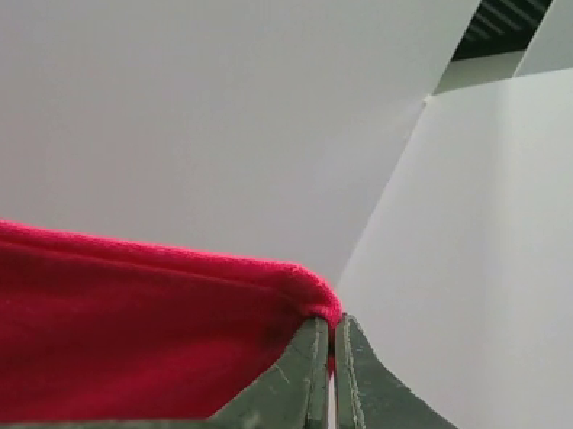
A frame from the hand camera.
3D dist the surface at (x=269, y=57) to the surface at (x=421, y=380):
39.3 cm
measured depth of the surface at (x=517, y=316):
51.9 cm
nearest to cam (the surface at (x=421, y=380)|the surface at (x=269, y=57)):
The surface at (x=421, y=380)
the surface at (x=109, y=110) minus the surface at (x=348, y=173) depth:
-14.9 cm
